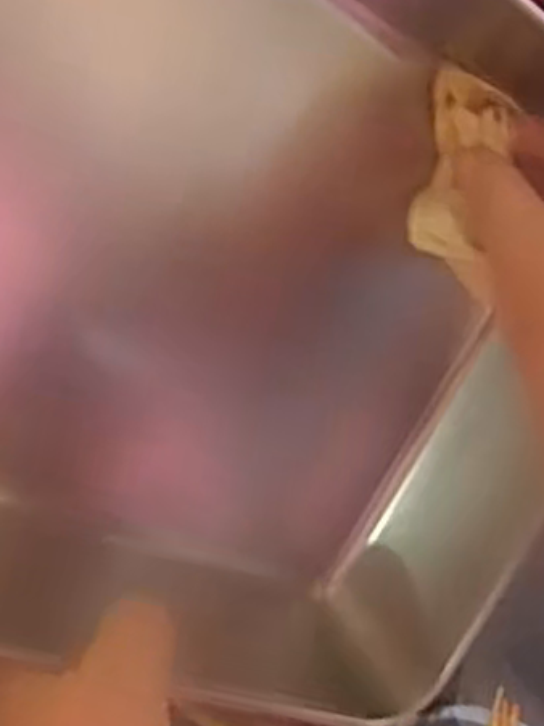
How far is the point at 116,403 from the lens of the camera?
2.114 feet

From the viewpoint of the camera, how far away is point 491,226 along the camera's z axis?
36.5 cm

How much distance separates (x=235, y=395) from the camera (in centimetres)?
66.4

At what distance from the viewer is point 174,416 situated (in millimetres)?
652

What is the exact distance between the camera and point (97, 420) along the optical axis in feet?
2.096

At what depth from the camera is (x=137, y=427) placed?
0.646 metres

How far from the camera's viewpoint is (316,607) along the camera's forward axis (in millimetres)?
455

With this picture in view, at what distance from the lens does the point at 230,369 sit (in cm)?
66.6

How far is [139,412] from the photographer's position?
648 millimetres
